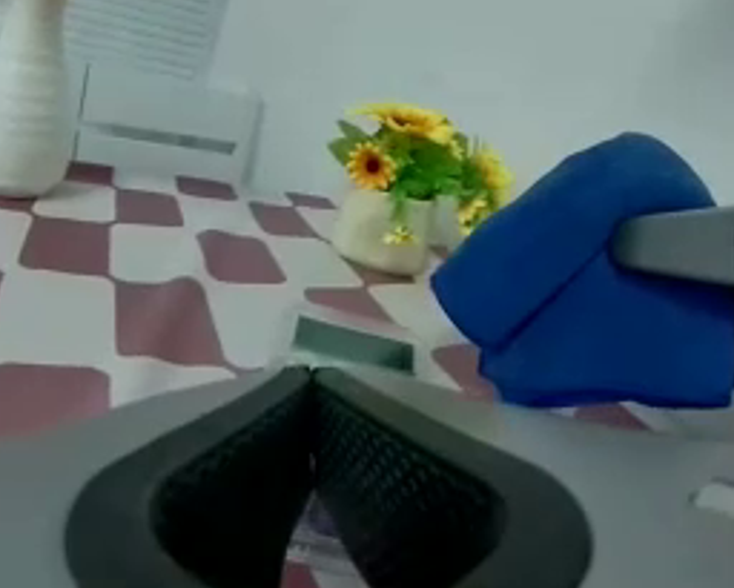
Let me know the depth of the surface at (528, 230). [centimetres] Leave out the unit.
20.9

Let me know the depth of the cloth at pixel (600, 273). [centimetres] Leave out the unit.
20.5

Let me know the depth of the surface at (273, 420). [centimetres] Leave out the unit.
9.7

